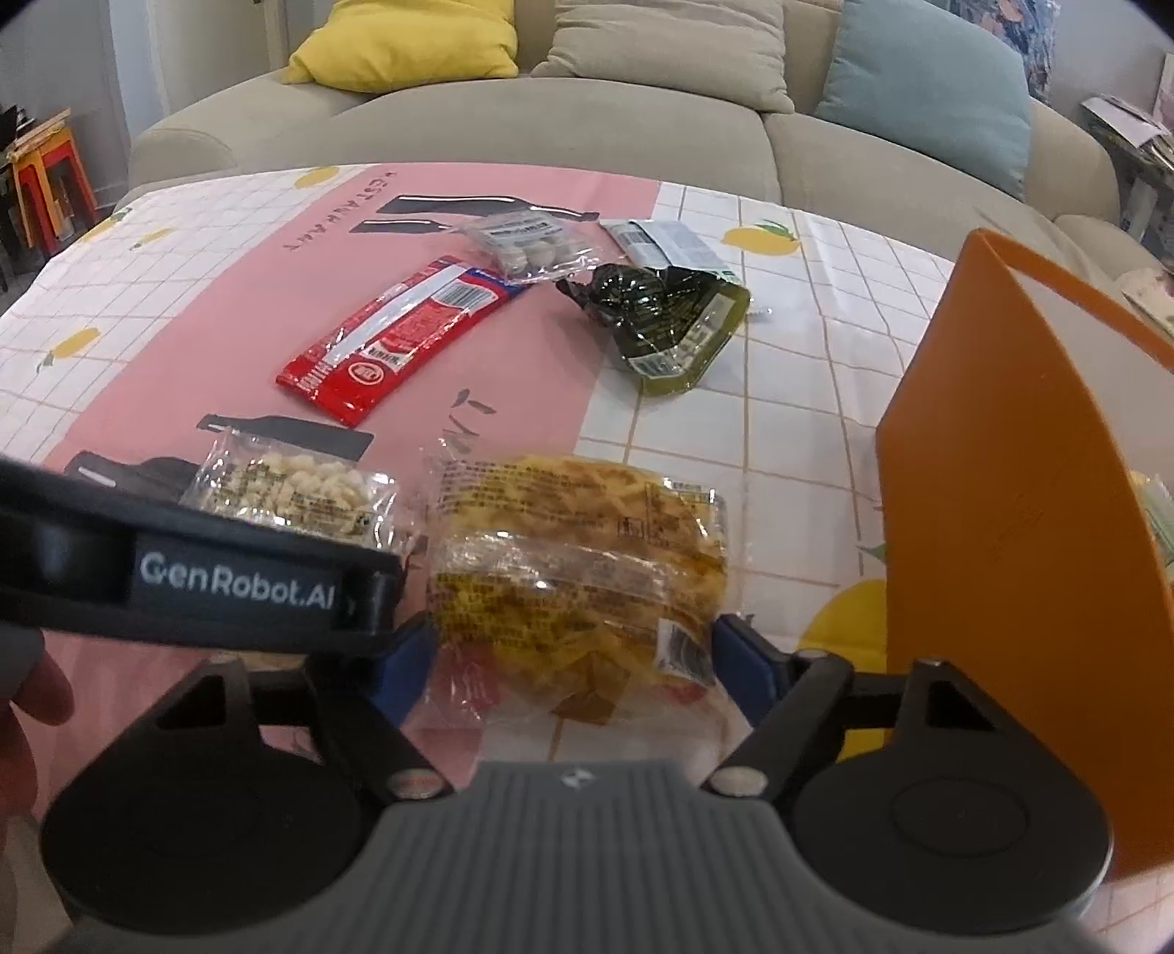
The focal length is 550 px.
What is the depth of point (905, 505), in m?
0.187
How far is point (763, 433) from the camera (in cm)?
23.2
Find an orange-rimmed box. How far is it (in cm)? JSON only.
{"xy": [1029, 402], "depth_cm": 11.0}
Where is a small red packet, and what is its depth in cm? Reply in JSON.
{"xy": [381, 346], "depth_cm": 24.6}
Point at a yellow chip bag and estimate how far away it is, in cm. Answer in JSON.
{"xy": [588, 571], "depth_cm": 12.5}
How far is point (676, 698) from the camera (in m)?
0.124
